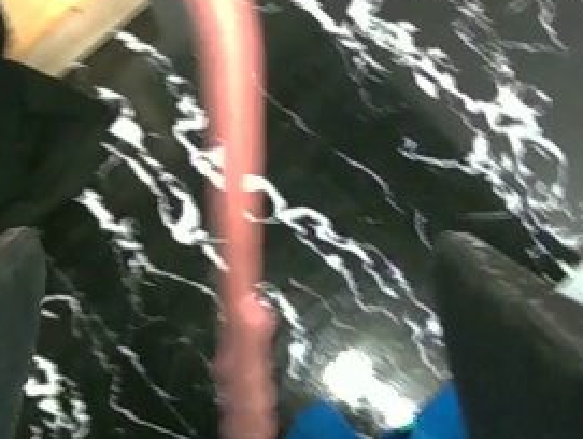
**Need depth of point 452,61 from the camera. Measure in centimeters.**
Estimated at 53.4cm.

**Which of point 472,24 or point 459,278 is the shorter distance from the camera?**
Going with point 459,278.

**Compute the depth of point 48,405 in camera coordinates. Measure in centimeters.**
The depth is 50.1cm.

**Guess how far point 155,194 is from the lens. Measure in centimeters.**
Point 155,194 sits about 52.6cm away.

**From the viewpoint of this shot, is point 328,319 under 30cm away? Write 1 for yes and 0 for no.**
0

**Please tell me the depth of point 207,313 as seen from the camera. Measure in centimeters.**
Point 207,313 sits about 50.7cm away.

